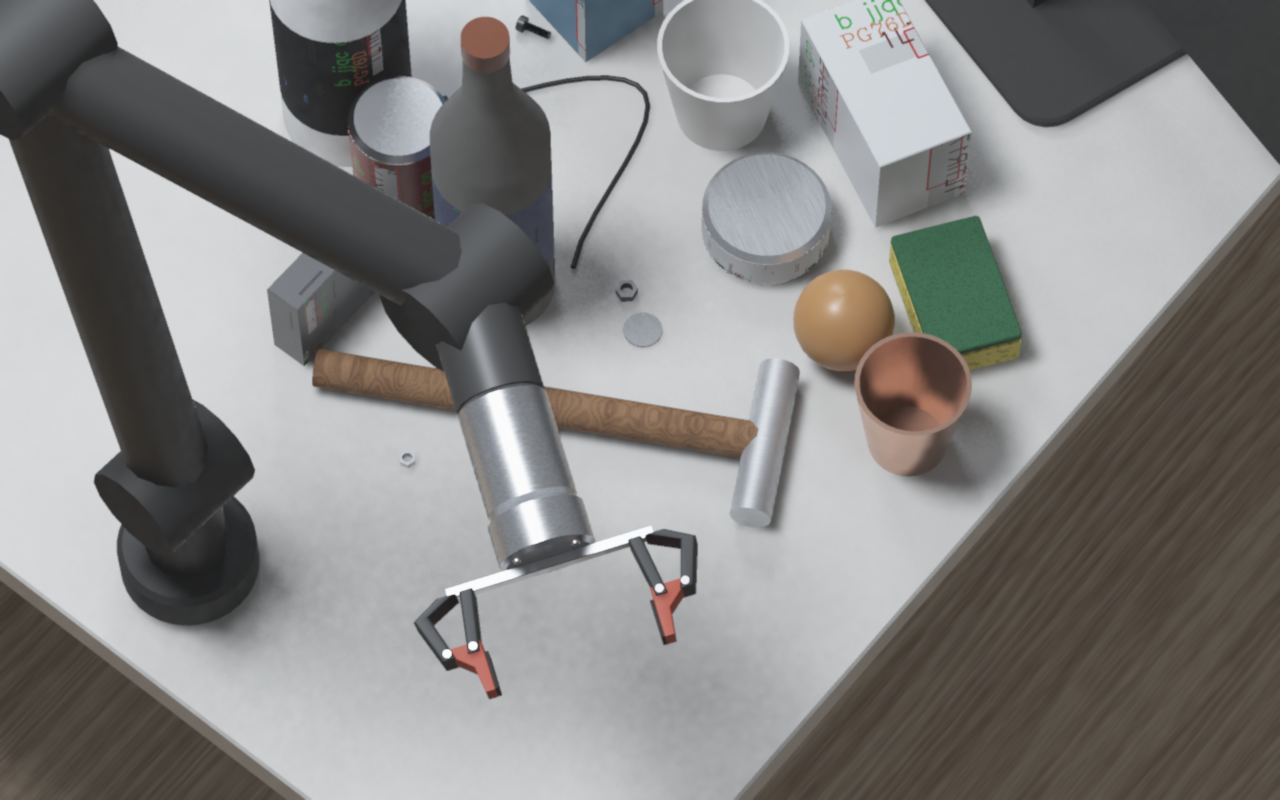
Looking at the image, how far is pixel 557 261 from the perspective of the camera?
3.311 meters

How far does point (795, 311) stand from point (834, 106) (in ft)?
0.498

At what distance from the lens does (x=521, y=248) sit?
2845 mm

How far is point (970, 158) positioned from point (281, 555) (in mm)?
538

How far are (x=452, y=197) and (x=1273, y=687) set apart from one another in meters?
1.040

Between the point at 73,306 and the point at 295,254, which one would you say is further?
the point at 295,254

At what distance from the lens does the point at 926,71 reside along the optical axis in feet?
10.785

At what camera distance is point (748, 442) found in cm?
322.1

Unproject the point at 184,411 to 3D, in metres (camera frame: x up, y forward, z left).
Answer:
(-0.007, 3.017, 0.274)

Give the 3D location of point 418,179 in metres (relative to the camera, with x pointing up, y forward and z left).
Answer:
(0.142, 3.231, 0.142)

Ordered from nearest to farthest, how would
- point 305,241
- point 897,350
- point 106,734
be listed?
point 305,241 < point 897,350 < point 106,734

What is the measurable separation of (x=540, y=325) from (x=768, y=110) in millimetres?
212

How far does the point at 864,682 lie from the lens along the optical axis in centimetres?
391.6

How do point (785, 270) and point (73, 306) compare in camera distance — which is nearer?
point (73, 306)

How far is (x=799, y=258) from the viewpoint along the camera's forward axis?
327.9 centimetres

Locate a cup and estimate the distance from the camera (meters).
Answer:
(722, 68), 3.370 meters

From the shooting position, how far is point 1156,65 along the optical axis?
3372 millimetres

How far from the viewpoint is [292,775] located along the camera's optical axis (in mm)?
3137
